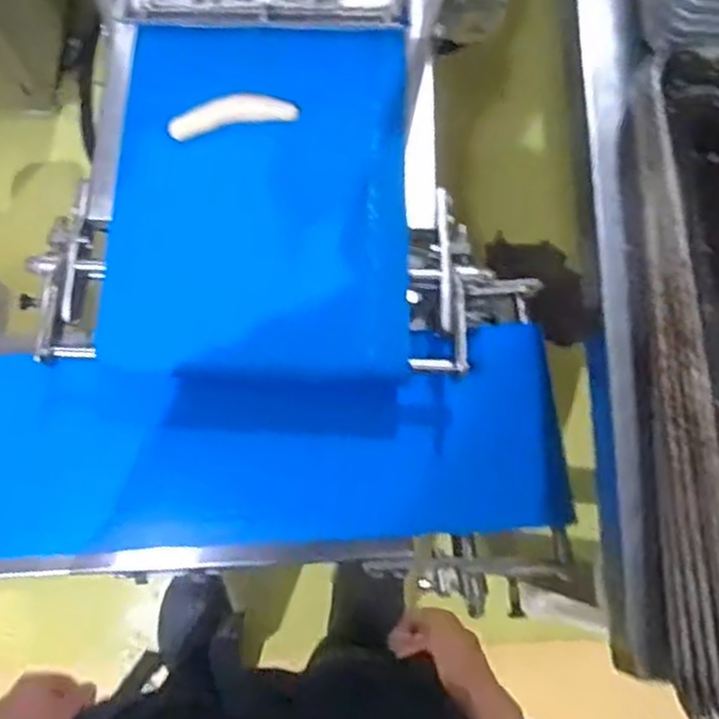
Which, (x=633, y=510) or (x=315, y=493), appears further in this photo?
(x=315, y=493)

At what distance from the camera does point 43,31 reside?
1.649 m

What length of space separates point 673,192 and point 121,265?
501 mm

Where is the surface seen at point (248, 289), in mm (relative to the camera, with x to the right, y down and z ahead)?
(-117, -74, 746)

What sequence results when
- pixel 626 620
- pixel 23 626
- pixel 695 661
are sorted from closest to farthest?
pixel 695 661, pixel 626 620, pixel 23 626

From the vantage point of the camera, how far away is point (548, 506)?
795 millimetres

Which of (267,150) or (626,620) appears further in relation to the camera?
(267,150)

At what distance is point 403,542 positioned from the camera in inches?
30.81

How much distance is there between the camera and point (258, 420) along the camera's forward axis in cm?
76.6

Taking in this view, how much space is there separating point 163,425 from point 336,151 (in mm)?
335

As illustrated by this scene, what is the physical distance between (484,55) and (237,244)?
1.071 metres

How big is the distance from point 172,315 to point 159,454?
0.142 meters

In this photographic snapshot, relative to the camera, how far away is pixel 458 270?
745 millimetres

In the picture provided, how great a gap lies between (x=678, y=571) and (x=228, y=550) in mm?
415

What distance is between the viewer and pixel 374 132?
0.755 meters

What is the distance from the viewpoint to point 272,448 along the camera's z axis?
773 mm

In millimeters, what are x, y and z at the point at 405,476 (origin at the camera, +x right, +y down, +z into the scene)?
(42, 112, 777)

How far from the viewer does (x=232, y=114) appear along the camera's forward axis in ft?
2.410

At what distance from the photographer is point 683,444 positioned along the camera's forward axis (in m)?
0.571

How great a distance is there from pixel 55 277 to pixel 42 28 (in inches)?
50.59

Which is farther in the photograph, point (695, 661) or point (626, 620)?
point (626, 620)

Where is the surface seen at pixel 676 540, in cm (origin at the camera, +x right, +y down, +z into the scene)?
(21.7, 12.1, 57.4)

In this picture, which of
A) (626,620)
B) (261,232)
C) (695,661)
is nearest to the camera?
(695,661)
